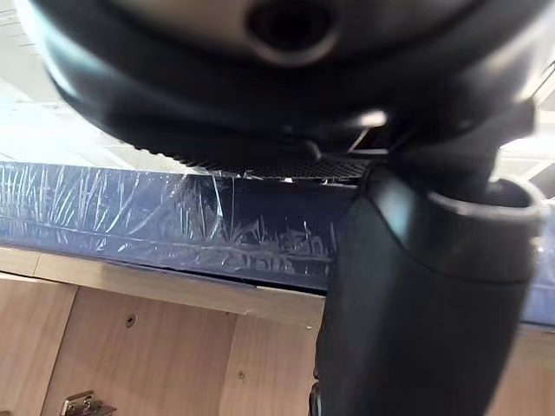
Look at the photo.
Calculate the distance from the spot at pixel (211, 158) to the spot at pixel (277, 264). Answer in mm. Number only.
44

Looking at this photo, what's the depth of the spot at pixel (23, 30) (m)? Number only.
0.085

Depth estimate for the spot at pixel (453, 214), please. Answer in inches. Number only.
1.8

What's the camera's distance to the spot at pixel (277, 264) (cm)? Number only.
9.4

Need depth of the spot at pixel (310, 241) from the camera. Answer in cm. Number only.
9.3

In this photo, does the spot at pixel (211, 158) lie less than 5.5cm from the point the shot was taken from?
Nope.

